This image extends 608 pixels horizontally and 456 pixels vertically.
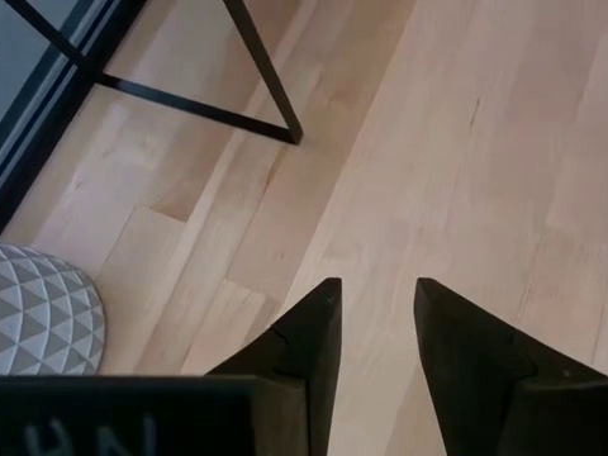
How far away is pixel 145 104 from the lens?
35.9cm

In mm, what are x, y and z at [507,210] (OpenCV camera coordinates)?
(135, -11, 260)

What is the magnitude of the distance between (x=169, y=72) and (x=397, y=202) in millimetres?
231

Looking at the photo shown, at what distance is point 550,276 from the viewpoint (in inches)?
9.47

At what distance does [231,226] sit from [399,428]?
17.4cm

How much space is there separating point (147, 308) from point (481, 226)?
0.23 meters

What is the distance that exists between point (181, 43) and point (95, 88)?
0.280 feet

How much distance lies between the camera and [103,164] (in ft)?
1.14

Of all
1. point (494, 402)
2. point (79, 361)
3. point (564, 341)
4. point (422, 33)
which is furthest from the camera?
point (422, 33)

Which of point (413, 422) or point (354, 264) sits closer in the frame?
point (413, 422)

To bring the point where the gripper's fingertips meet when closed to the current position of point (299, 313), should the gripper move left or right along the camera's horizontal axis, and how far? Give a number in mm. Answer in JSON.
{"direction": "left", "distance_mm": 20}

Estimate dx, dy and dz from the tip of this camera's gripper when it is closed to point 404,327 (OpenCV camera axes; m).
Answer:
(0.043, 0.042, 0.142)

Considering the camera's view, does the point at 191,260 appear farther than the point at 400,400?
Yes

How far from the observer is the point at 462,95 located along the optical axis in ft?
0.97

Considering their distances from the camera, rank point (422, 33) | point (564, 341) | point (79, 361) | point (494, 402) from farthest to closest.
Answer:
point (422, 33)
point (79, 361)
point (564, 341)
point (494, 402)

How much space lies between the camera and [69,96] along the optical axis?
0.37 m

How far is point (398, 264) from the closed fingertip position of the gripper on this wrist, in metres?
0.16

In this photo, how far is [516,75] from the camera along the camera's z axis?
29.3 cm

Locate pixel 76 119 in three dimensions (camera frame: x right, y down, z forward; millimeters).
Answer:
(-195, -93, 370)

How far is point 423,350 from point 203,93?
0.31 metres

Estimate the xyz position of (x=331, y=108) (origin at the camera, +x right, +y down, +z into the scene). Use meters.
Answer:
(0.022, -0.093, 0.317)

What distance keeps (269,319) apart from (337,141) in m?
0.14

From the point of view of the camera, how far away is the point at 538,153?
0.27 metres

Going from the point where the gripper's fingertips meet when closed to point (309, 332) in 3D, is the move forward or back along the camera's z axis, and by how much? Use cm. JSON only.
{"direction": "back", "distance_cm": 3.3}

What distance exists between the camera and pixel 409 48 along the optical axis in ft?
1.05

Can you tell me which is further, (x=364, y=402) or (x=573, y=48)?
(x=573, y=48)

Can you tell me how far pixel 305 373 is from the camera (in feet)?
0.20
